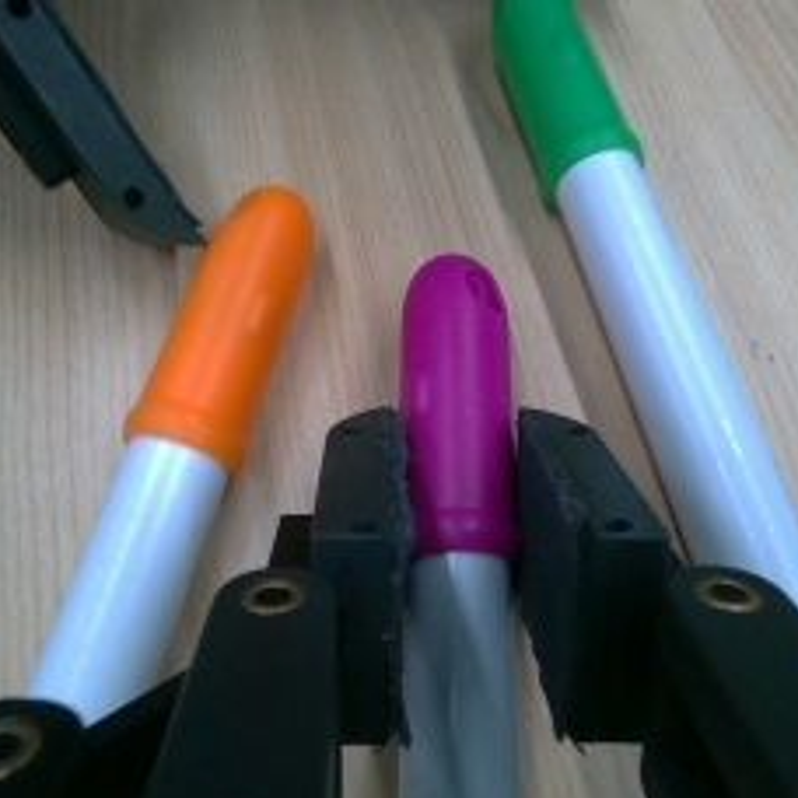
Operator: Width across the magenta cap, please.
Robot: The magenta cap is approximately 1.3 centimetres in width.
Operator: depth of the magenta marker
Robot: The magenta marker is at a depth of 7.7 centimetres.
